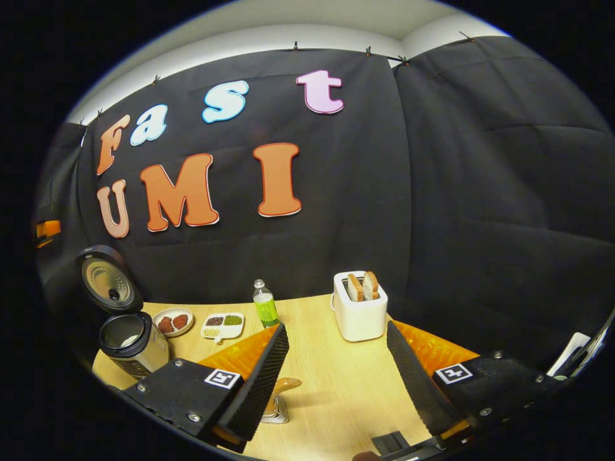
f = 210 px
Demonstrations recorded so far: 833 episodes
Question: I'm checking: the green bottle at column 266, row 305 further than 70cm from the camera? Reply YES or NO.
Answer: NO.

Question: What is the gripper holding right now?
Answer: Nothing, it is open and empty

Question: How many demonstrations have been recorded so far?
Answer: 833 episodes

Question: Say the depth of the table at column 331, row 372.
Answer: Roughly 38.7cm.

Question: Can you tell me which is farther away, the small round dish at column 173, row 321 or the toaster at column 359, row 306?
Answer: Farther: the small round dish

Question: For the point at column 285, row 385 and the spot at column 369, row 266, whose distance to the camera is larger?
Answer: the spot at column 369, row 266

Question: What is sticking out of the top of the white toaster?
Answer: Slices of bread

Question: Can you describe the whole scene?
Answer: A light wooden table stands in front of black curtains, with large colourful letters spelling "Fast UMI" hung on them. On the table are an open cooker, a plate of food, a divided dish, a bottle with green on it and a white toaster. Two black and orange gripper fingers reach in from the bottom of the view.

